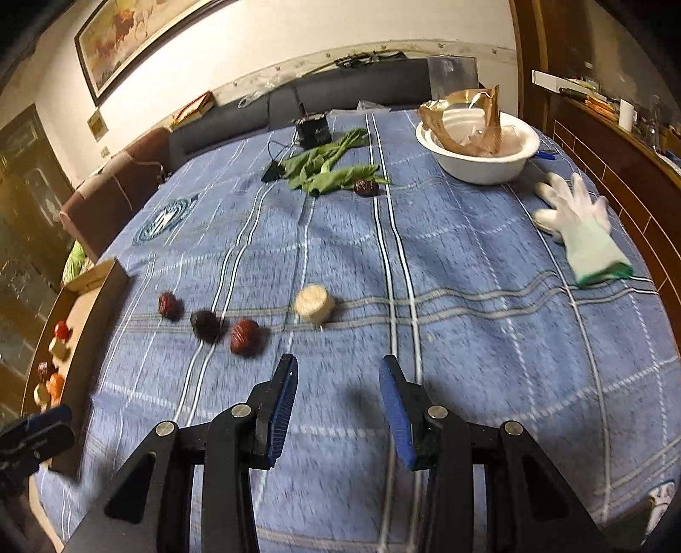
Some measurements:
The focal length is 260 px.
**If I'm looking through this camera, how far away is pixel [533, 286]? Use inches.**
6.0 in

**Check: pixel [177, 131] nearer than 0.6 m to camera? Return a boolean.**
False

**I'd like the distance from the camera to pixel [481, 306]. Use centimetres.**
16.1 cm

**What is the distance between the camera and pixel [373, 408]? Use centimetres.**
14.0 cm

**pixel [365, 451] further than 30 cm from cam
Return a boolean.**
False

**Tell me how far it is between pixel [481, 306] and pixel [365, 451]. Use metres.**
0.120 m

